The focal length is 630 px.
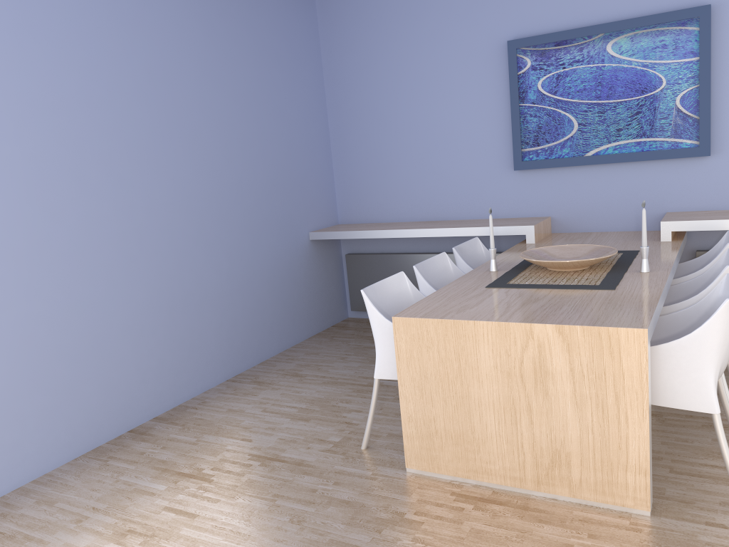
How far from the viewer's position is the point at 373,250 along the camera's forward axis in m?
5.39

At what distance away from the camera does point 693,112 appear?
13.0ft

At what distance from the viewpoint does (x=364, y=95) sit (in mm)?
5131

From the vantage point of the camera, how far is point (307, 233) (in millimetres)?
5094

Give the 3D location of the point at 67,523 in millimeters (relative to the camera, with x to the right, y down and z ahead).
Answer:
(-1260, 1058, 2676)

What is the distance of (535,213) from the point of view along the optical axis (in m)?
4.65

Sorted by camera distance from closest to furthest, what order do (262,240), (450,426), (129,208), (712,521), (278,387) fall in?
(712,521), (450,426), (129,208), (278,387), (262,240)

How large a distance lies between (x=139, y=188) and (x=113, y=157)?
0.77ft

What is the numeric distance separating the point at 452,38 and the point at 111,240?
2840mm

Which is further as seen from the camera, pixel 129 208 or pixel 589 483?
pixel 129 208

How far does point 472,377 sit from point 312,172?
299 cm

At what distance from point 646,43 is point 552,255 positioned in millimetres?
1635

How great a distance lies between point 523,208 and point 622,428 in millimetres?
2604

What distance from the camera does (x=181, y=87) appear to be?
12.9 feet

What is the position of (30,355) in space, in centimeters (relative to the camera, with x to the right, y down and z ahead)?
(-163, 40, 308)

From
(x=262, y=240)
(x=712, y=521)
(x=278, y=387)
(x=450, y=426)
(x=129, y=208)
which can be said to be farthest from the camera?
(x=262, y=240)

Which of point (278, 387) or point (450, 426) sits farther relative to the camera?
point (278, 387)

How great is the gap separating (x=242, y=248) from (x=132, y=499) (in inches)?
78.6

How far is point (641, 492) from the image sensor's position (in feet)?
7.62

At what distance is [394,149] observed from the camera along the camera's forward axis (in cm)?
510

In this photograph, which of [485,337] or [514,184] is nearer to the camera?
[485,337]

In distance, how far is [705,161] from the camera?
404cm

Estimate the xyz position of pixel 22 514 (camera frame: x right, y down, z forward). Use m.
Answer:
(-1.51, 1.06, 2.78)
